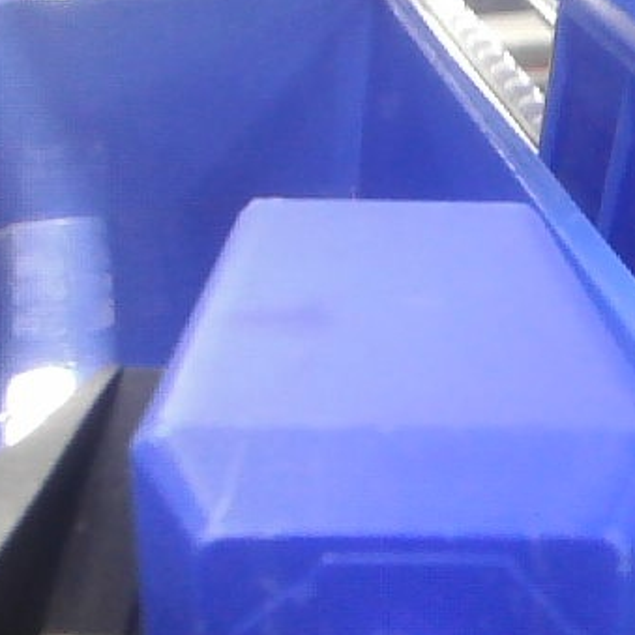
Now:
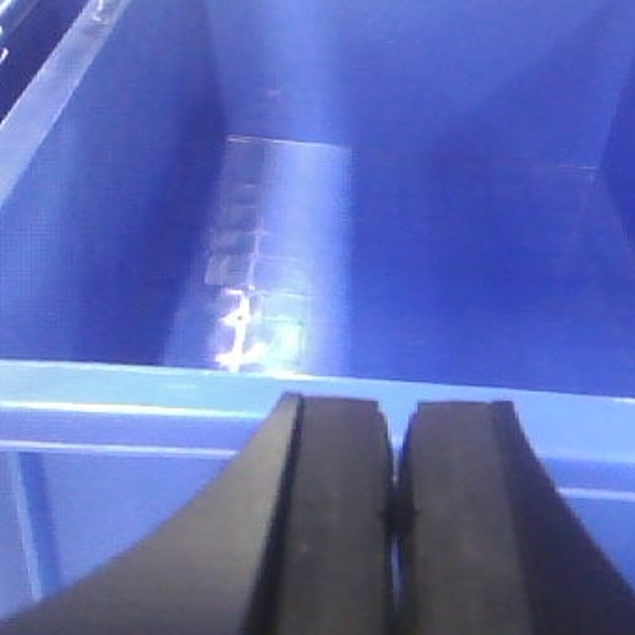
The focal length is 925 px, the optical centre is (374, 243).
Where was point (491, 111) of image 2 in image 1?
[240, 156]
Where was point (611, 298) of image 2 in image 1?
hidden
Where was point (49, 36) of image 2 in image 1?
out of view
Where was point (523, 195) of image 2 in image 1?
hidden
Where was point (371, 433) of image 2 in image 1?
on the gripper
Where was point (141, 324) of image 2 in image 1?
out of view
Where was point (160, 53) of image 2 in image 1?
out of view
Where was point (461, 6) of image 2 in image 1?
[184, 61]
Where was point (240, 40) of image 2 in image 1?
out of view
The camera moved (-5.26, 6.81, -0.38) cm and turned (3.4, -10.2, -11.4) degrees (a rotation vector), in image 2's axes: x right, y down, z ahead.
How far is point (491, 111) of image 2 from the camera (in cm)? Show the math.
In image 1: (240, 156)
Lens distortion: small
Without the rotation = (240, 156) rotated by (-3.4, 10.2, 11.4) degrees = (419, 203)
Parallax in y = 203 - 111 = 92 px
Pixels from centre = 203 - 243 = -40 px
Depth = (focal length * move down - pixels from centre * move ahead) / parallax = (925 * 6.81 - (-40) * (-0.38)) / 92 = (6299.25 - 15.2) / 92 = 6284.05 / 92 = 68.3 cm
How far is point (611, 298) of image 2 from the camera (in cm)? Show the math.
In image 1: hidden, so can't triangulate
Depth: about 57.1 cm
